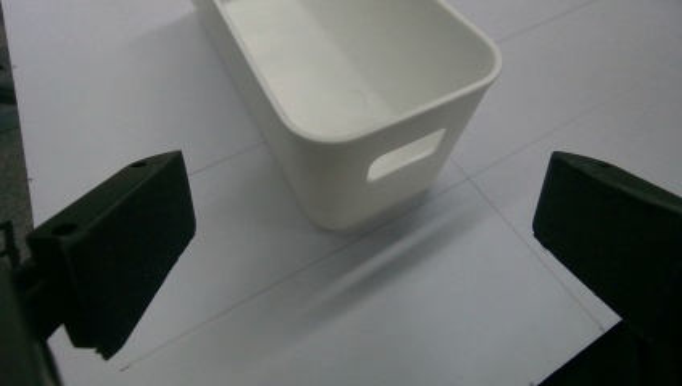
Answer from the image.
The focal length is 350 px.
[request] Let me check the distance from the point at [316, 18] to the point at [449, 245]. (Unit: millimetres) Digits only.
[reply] 221
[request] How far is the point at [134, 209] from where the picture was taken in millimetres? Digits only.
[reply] 71
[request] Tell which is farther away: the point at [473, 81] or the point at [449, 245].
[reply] point at [449, 245]
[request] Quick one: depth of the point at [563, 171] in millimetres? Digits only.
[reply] 76
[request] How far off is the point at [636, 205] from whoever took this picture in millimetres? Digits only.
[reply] 60
